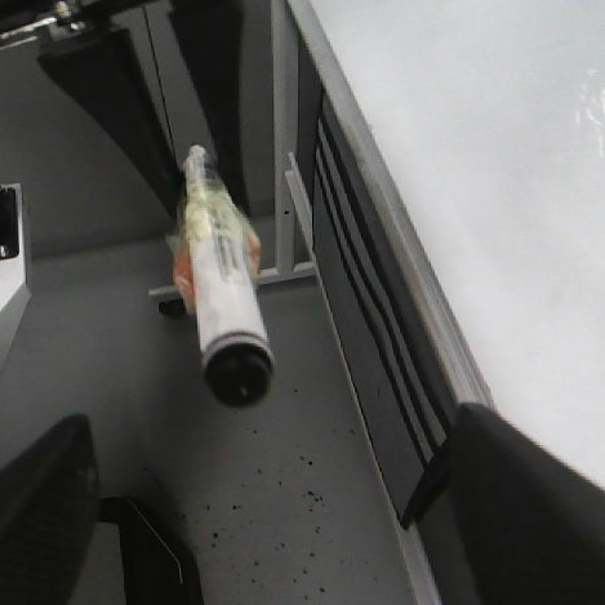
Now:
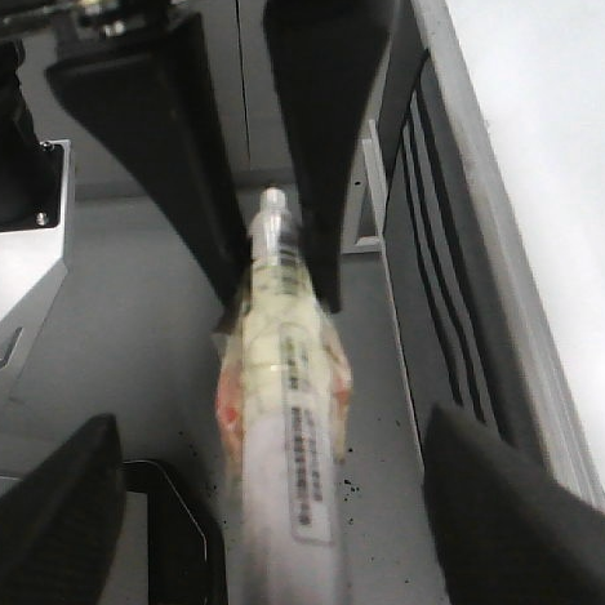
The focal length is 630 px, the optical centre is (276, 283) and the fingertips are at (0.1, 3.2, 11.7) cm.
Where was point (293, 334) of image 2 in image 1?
[216, 208]
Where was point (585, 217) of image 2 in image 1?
[449, 185]
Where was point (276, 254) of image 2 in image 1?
[201, 173]
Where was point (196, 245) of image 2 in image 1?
[147, 171]
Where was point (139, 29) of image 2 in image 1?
[92, 31]
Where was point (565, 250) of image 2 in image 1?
[438, 212]
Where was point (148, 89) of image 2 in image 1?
[103, 63]
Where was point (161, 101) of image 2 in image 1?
[112, 68]
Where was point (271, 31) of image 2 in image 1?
[175, 19]
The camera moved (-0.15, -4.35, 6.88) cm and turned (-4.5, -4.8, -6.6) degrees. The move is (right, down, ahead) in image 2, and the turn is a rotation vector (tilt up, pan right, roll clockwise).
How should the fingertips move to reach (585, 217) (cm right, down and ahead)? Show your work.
Match in image 1: (449, 185)
Lens distortion: small
Corrected for the turn = (449, 185) rotated by (4.5, 4.8, 6.6) degrees = (524, 155)
Parallax in y = 155 - 217 = -62 px
Pixels from centre = 155 - 283 = -128 px
Depth = (focal length * move down - pixels from centre * move ahead) / parallax = (630 * (-4.35) - (-128) * 6.88) / (-62) = (-2740.5 - (-880.64)) / (-62) = -1859.86 / (-62) = 30.0 cm
Right of the camera = (x - centre x) * depth / focal length = (585 - 276) * 30.0 / 630 = 14.7 cm
Down from the camera = (y - centre y) * depth / focal length = (217 - 283) * 30.0 / 630 = -3.1 cm
Offset = (right, down, depth) - fingertips = (14.7, -3.1, 30.0) - (0.1, 3.2, 11.7) = (14.6, -6.3, 18.3) cm
Is that point where the fingertips would close? no
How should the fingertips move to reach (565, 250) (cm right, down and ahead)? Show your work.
Match in image 1: (438, 212)
Lens distortion: small
Corrected for the turn = (438, 212) rotated by (4.5, 4.8, 6.6) degrees = (508, 182)
Parallax in y = 182 - 250 = -68 px
Pixels from centre = 182 - 283 = -101 px
Depth = (focal length * move down - pixels from centre * move ahead) / parallax = (630 * (-4.35) - (-101) * 6.88) / (-68) = (-2740.5 - (-694.88)) / (-68) = -2045.62 / (-68) = 30.1 cm
Right of the camera = (x - centre x) * depth / focal length = (565 - 276) * 30.1 / 630 = 13.8 cm
Down from the camera = (y - centre y) * depth / focal length = (250 - 283) * 30.1 / 630 = -1.6 cm
Offset = (right, down, depth) - fingertips = (13.8, -1.6, 30.1) - (0.1, 3.2, 11.7) = (13.7, -4.8, 18.4) cm
Is that point where the fingertips would close? no
